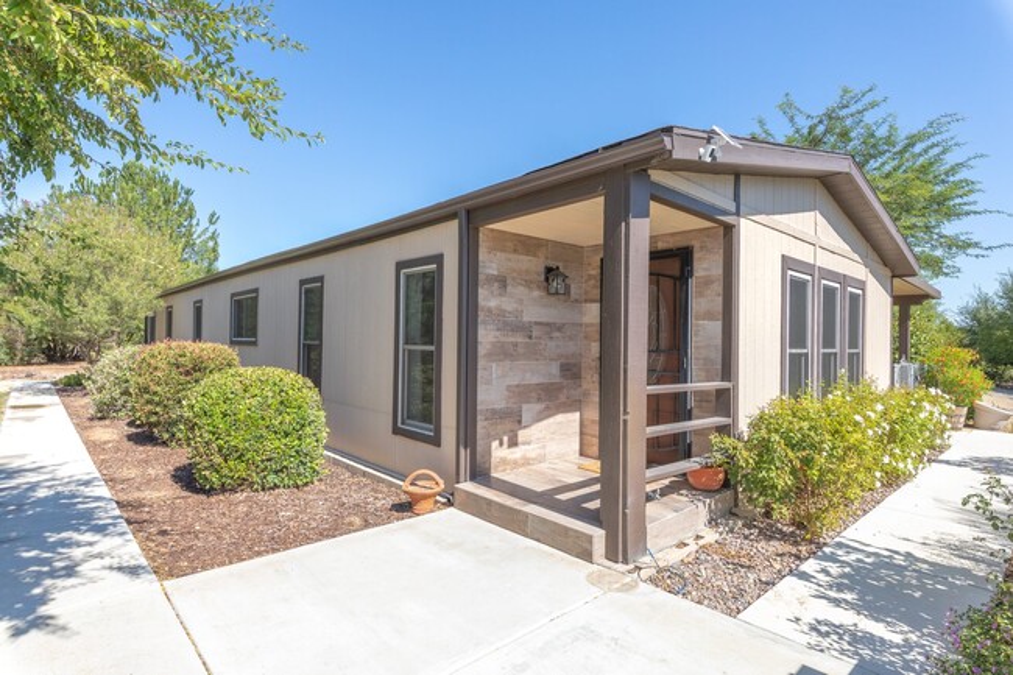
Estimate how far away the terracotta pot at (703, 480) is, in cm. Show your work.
Edge pixels: (686, 478), (726, 478)
True size ≈ 36.8 cm
Apparent size = 726 − 686 = 40 px
Focal length ≈ 520 px
Depth = focal length × true size / apparent size = 520 × 36.8 / 40 = 478.4 cm
